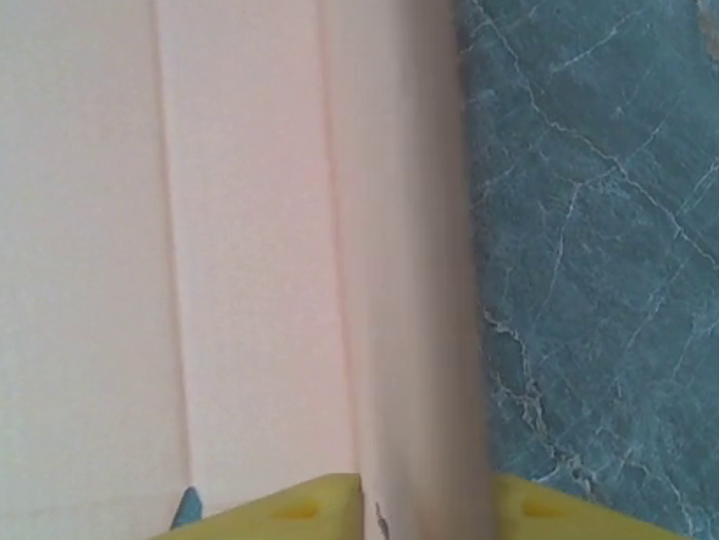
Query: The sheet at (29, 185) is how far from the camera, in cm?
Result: Depth: 15.9 cm.
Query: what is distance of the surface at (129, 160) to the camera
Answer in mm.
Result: Close to 159 mm.
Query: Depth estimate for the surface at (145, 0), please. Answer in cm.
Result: It's roughly 16.0 cm from the lens.
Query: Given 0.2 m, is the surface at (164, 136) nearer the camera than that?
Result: yep
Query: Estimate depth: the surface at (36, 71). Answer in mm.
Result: Around 159 mm.
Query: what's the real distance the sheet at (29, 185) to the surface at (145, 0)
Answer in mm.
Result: approx 49 mm
